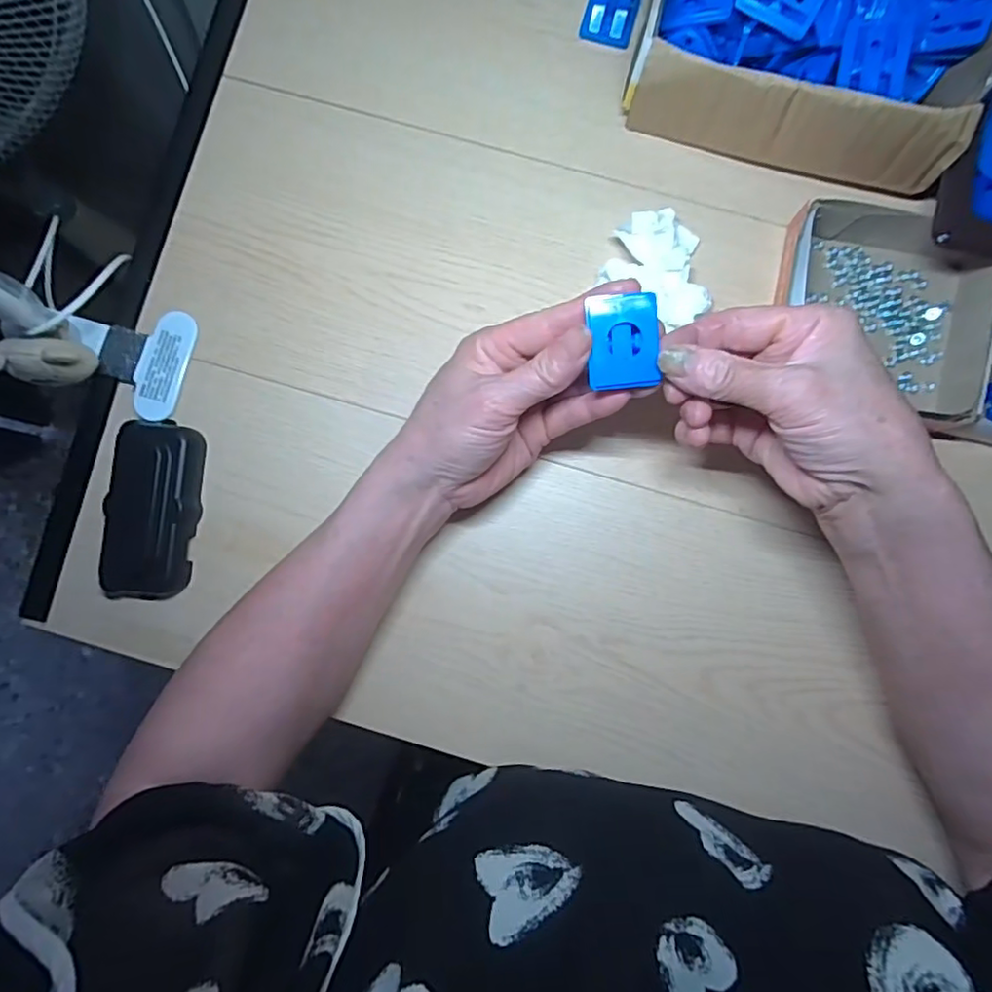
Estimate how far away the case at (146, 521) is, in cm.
38.1
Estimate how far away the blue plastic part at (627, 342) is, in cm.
29.6
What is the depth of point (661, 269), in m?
0.377
